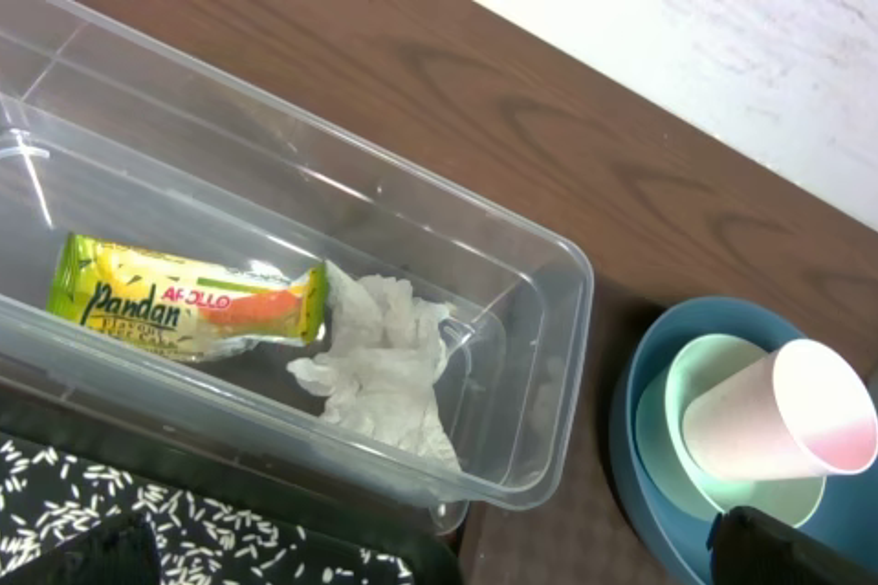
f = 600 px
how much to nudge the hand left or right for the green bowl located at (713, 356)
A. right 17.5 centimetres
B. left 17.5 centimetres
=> A
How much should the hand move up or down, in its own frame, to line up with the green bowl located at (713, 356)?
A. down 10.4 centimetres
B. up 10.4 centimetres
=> A
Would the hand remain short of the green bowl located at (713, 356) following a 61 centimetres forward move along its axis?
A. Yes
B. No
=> B
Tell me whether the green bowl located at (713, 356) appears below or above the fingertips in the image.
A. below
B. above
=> B
